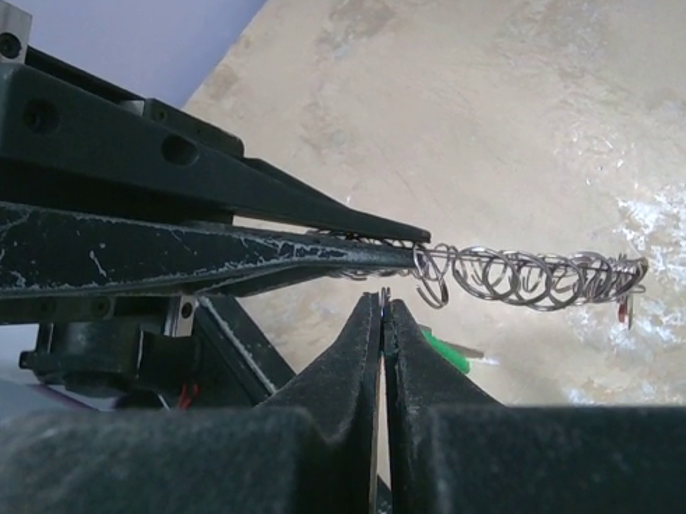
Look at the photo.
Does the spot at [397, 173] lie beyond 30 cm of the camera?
Yes
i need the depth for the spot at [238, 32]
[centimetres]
67.9 cm
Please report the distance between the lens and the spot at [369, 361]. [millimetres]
98 mm
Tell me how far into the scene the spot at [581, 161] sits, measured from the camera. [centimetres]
40.3 cm
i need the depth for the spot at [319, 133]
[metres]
0.549 m
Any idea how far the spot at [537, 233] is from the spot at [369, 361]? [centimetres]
33.9 cm
